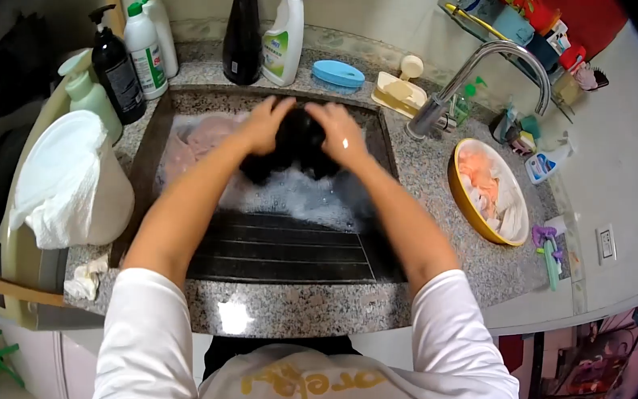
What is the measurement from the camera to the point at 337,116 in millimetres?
421

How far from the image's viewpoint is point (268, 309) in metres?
0.312

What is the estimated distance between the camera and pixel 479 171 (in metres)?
0.533

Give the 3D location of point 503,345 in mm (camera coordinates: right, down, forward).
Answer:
(1357, 1017, 1174)

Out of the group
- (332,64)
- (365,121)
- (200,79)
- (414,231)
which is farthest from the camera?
(365,121)

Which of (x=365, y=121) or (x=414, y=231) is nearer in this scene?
(x=414, y=231)

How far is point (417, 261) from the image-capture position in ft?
0.968

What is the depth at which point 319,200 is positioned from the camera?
0.517 metres

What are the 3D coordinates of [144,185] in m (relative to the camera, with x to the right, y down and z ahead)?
(-0.349, -0.032, 0.406)

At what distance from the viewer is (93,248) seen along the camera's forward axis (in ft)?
0.860

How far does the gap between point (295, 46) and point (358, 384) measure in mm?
538

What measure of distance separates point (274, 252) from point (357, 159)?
20.7cm

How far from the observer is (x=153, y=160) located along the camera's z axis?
0.444 meters

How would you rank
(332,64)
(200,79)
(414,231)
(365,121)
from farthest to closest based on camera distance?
(365,121) > (332,64) > (200,79) > (414,231)

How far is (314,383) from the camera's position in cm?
22.5

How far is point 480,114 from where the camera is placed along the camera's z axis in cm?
66.7

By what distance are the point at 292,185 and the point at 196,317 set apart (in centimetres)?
32.7

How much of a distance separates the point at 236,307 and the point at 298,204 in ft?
0.845

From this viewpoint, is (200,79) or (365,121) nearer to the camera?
(200,79)

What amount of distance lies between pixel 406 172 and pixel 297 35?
1.115ft

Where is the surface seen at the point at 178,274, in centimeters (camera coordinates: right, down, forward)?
(-14.2, 7.5, 21.5)

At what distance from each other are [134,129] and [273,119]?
0.278 meters
